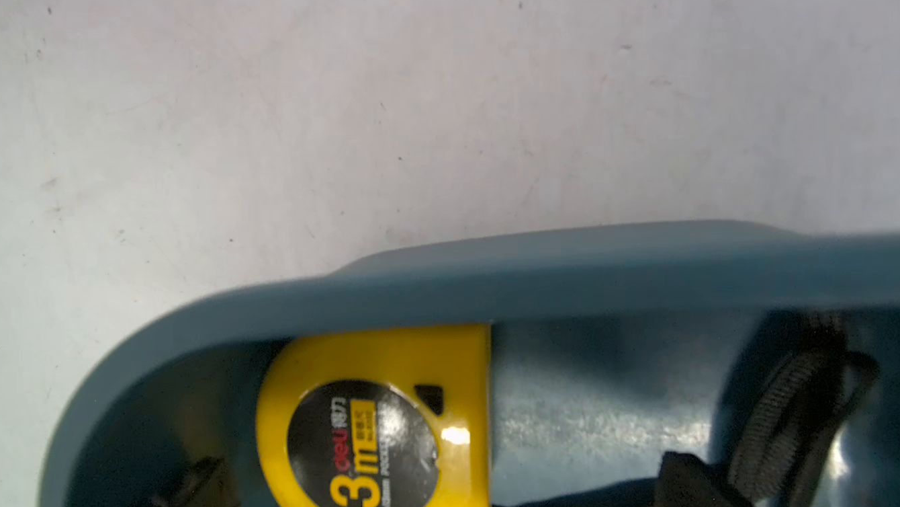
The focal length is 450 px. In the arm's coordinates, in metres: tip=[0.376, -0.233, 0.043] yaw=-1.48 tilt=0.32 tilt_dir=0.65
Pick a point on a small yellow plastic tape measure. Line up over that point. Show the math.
Small yellow plastic tape measure: at (372, 405)
Where the gripper would land: (425, 471)
Error right in the image ≈ -0.011 m
Error up in the image ≈ 0.016 m
Image right, in the arm's axes = (cos(yaw), sin(yaw)) = (cos(-1.48), sin(-1.48)) = (0.091, -0.996)
Image up, in the arm's axes = (-sin(yaw), cos(yaw)) = (0.996, 0.091)
Move = error right × image right + error up × image up = -0.011 × (0.091, -0.996) + 0.016 × (0.996, 0.091) = (0.015, 0.012) m
Target = tip + move = (0.376, -0.233) + (0.015, 0.012) = (0.391, -0.221) m
Distance to move = √(0.015² + 0.012²) = 0.019 m
Already lined up (within 0.02 m)? 0.019 < 0.02, so yes
